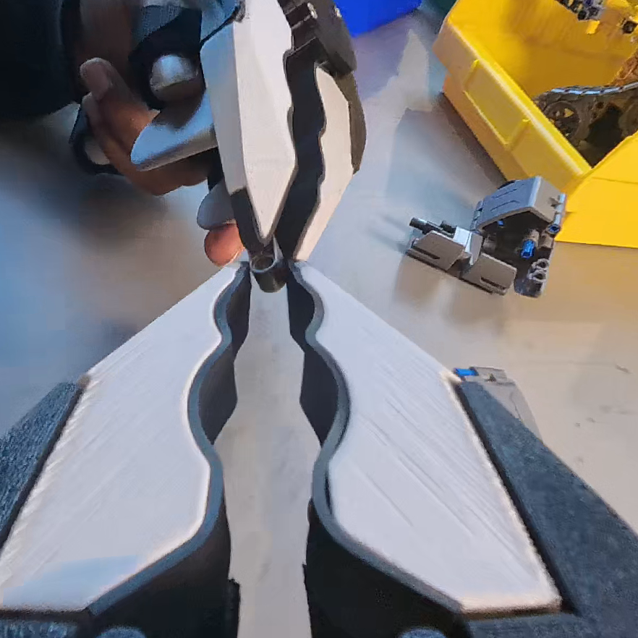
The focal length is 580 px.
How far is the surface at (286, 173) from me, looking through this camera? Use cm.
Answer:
About 15.6 cm.
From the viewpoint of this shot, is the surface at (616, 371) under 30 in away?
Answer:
Yes.
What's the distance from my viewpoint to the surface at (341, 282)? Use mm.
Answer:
About 288 mm.
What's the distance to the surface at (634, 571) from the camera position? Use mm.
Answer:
About 69 mm.
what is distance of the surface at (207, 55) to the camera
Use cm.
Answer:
About 16.4 cm.
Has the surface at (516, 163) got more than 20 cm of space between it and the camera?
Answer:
Yes.
